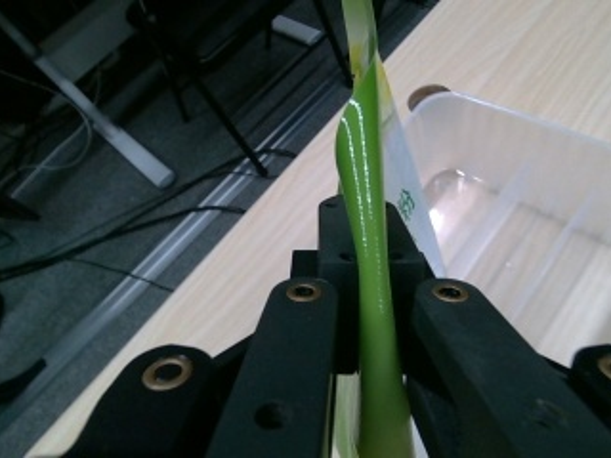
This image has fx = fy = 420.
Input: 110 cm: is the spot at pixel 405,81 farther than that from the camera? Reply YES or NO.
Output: NO
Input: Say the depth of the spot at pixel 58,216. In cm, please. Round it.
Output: Approx. 147 cm
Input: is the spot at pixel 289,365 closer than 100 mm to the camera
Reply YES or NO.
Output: YES
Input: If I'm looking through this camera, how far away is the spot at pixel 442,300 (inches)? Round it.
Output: Approx. 3 in
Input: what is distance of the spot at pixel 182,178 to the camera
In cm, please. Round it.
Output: Approx. 140 cm
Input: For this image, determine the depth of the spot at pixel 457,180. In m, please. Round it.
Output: Approx. 0.39 m
